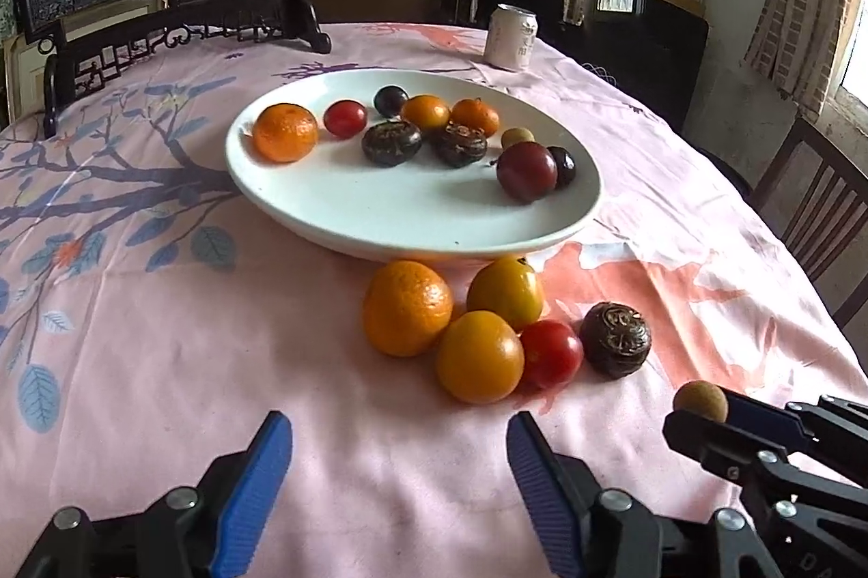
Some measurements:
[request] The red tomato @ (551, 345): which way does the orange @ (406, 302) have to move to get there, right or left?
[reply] right
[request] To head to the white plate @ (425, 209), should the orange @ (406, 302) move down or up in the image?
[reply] up
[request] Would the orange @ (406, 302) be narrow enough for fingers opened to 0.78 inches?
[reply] No
